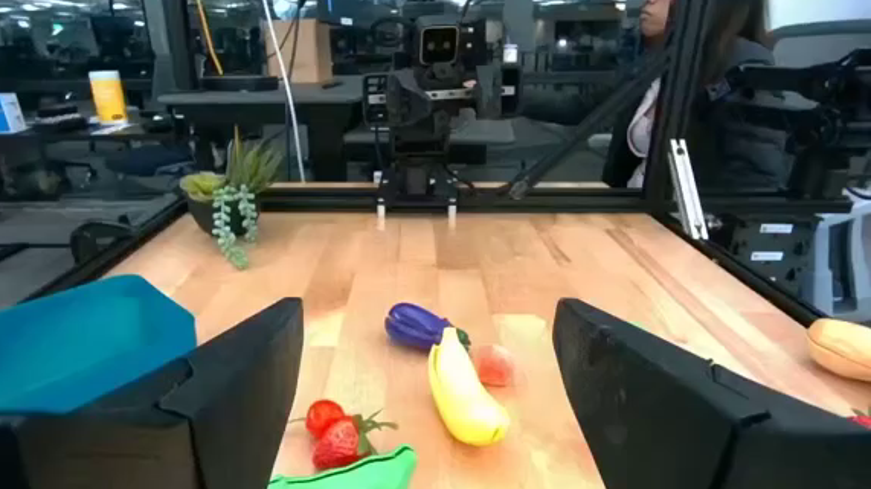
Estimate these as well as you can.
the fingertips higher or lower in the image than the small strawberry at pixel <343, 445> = higher
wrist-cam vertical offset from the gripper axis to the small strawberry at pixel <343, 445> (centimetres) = down: 15.6
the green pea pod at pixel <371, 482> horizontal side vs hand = left
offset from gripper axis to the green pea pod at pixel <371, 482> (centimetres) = left: 1.9 and down: 15.1
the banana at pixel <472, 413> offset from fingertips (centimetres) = right: 4.0, down: 14.6 and forward: 14.5
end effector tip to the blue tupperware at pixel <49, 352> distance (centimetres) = 38.7
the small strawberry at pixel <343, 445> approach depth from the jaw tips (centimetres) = 12.9
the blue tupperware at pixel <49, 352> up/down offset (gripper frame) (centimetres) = down: 15.8
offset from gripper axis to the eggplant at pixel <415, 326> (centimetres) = right: 1.2 and down: 15.3
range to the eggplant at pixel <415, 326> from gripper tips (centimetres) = 30.0
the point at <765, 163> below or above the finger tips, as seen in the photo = above
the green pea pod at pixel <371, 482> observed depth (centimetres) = 25.3
